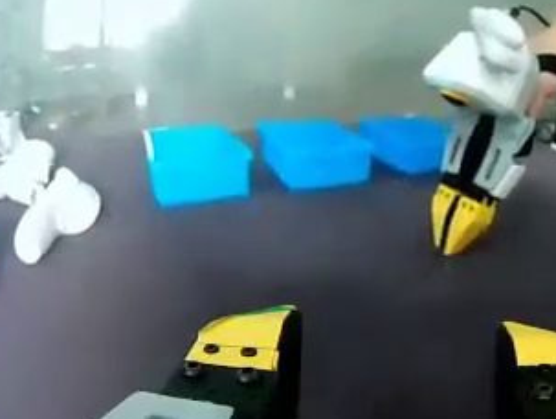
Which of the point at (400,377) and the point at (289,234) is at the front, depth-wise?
The point at (400,377)

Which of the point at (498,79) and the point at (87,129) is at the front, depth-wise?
The point at (498,79)

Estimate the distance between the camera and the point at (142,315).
26 cm

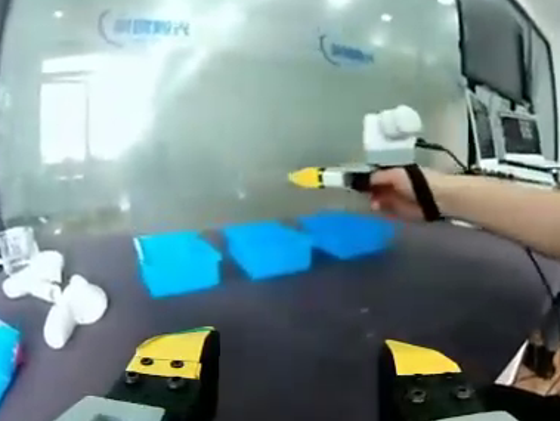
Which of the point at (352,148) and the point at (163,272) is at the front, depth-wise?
The point at (163,272)

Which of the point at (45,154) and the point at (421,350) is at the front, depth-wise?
The point at (421,350)

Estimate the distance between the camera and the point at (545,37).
200 cm

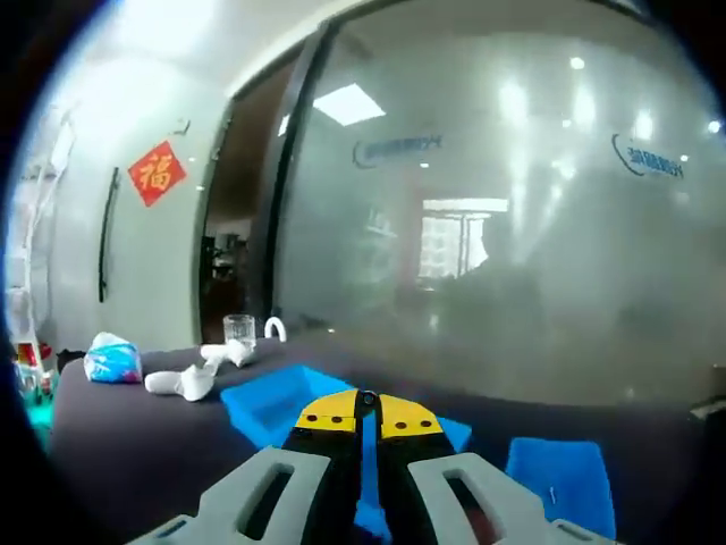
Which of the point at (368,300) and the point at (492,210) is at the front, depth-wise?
The point at (492,210)

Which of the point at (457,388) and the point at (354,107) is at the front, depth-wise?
The point at (457,388)

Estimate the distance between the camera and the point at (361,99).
56 cm

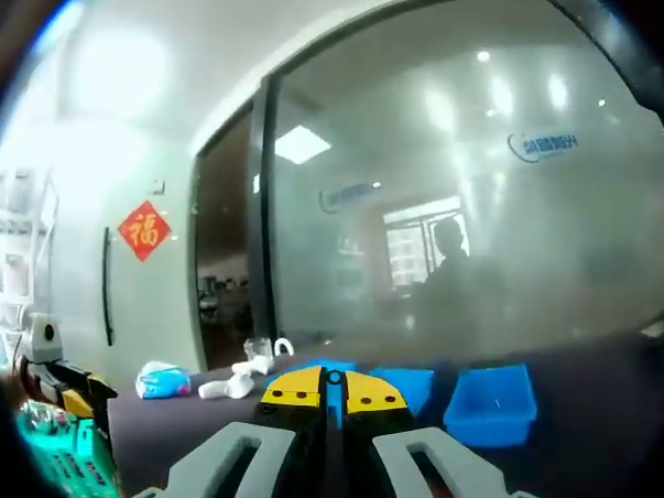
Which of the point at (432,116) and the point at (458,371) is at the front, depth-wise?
The point at (458,371)

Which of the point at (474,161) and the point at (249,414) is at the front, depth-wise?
The point at (249,414)

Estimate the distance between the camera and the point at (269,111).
107 cm

